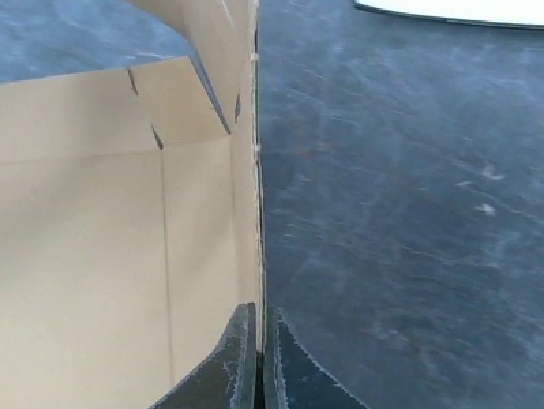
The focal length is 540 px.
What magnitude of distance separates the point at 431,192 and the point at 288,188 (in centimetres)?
10.1

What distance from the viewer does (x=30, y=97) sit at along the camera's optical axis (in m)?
0.392

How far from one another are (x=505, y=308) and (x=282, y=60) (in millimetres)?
240

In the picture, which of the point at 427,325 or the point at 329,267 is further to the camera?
the point at 329,267

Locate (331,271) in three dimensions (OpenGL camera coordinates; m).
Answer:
(0.042, -0.047, -0.370)

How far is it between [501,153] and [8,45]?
1.446ft

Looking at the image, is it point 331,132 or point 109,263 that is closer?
point 109,263

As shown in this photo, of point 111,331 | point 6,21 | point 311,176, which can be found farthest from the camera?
point 6,21

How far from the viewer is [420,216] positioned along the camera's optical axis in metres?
0.361

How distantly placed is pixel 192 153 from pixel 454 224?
181mm

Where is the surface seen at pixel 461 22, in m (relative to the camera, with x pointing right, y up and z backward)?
(0.132, 0.126, -0.381)

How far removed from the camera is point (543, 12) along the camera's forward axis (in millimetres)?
352

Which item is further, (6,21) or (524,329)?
(6,21)

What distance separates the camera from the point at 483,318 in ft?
1.099

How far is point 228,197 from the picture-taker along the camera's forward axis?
355mm

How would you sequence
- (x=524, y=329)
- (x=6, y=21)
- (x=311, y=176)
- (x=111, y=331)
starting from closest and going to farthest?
(x=524, y=329)
(x=111, y=331)
(x=311, y=176)
(x=6, y=21)

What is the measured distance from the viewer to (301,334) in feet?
1.200

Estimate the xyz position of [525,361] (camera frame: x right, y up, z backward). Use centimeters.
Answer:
(15.7, -9.7, -32.2)

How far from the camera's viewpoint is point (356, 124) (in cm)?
38.9

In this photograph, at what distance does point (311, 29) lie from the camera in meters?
0.417

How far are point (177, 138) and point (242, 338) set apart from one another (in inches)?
10.38

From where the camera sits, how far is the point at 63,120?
1.263 feet

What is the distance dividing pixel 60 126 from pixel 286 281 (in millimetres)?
196
